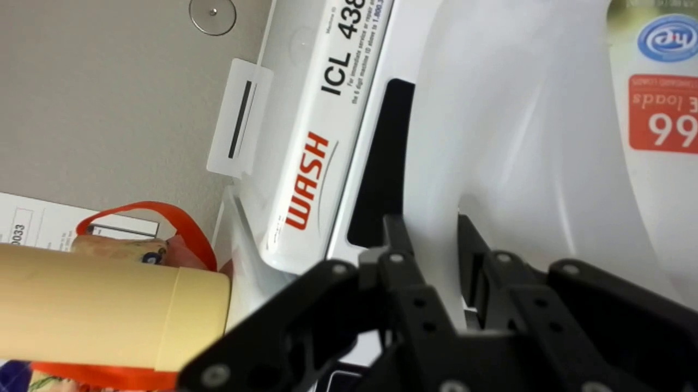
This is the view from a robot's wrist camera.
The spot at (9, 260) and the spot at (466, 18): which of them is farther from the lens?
spot at (9, 260)

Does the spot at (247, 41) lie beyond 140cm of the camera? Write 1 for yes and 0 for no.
0

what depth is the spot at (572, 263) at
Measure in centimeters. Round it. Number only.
12

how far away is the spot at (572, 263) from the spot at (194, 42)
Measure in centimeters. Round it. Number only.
100

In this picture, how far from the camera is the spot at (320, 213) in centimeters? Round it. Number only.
25

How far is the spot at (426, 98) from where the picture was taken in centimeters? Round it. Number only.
16

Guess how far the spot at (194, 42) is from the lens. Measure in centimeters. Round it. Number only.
94

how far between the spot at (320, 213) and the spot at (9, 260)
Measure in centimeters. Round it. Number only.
26

